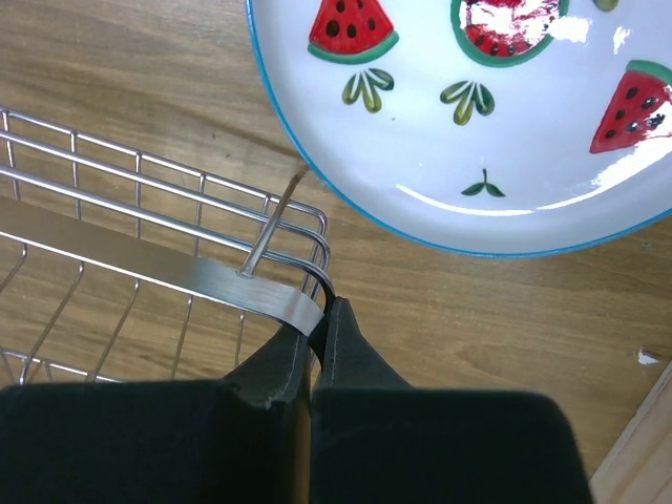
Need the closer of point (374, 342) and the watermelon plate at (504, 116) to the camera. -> watermelon plate at (504, 116)
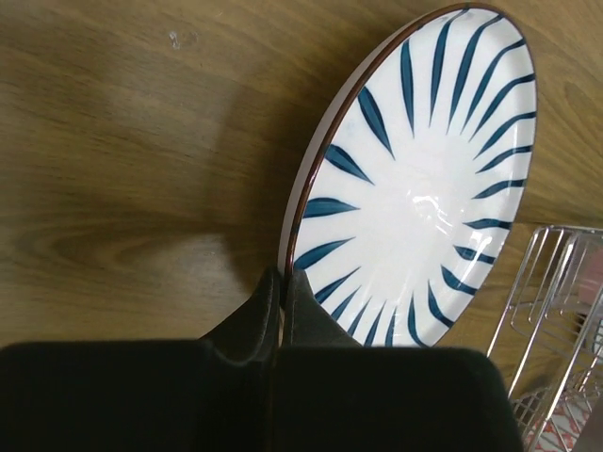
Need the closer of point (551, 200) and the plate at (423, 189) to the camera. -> plate at (423, 189)
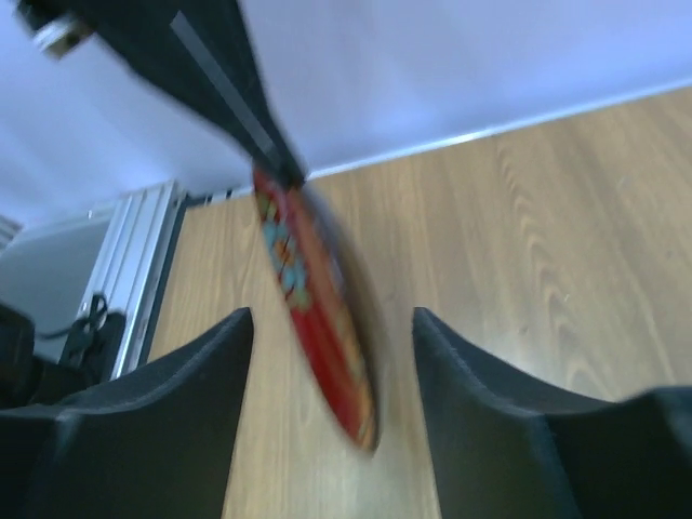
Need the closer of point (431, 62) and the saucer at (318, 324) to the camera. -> saucer at (318, 324)
